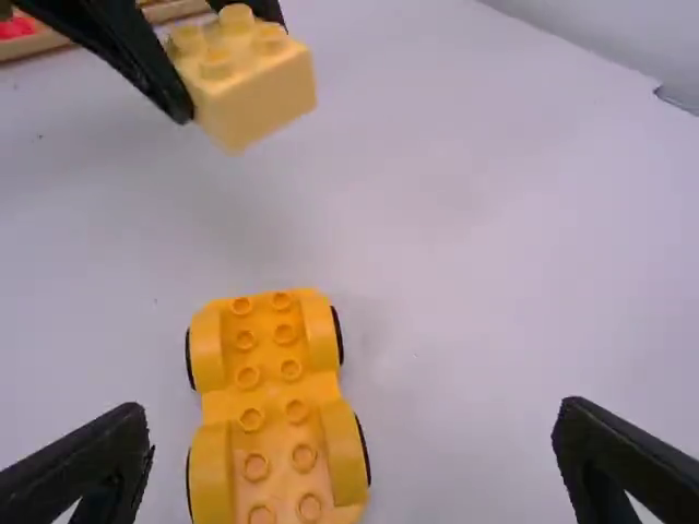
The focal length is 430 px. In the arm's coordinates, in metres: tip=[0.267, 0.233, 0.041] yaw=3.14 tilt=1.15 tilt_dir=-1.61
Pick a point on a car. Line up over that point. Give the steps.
Car: at (277, 455)
Spot straight below the gripper: (344, 484)
Gap right in the picture ≈ -0.023 m
Gap up in the picture ≈ 0.010 m
Picture right, in the arm's axes = (cos(yaw), sin(yaw)) = (cos(3.14), sin(3.14)) = (-1.000, 0.002)
Picture up, in the arm's axes = (-sin(yaw), cos(yaw)) = (-0.002, -1.000)
Move = gap right · picture right + gap up · picture up = -0.023 · (-1.000, 0.002) + 0.010 · (-0.002, -1.000) = (0.023, -0.010) m
New position = tip + move = (0.267, 0.233) + (0.023, -0.010) = (0.290, 0.223) m
Length of the move = √(0.023² + (-0.010)²) = 0.025 m
Lined up before the move (within 0.02 m)? 0.025 ≥ 0.02, so no
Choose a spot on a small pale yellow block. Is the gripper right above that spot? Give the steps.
Small pale yellow block: at (246, 73)
Spot straight below the gripper: (344, 484)
Gap right in the picture ≈ -0.029 m
Gap up in the picture ≈ 0.075 m
Picture right, in the arm's axes = (cos(yaw), sin(yaw)) = (cos(3.14), sin(3.14)) = (-1.000, 0.002)
Picture up, in the arm's axes = (-sin(yaw), cos(yaw)) = (-0.002, -1.000)
Move = gap right · picture right + gap up · picture up = -0.029 · (-1.000, 0.002) + 0.075 · (-0.002, -1.000) = (0.029, -0.075) m
New position = tip + move = (0.267, 0.233) + (0.029, -0.075) = (0.296, 0.158) m
Length of the move = √(0.029² + (-0.075)²) = 0.080 m
Lined up (within 0.02 m)? 0.080 ≥ 0.02, so no
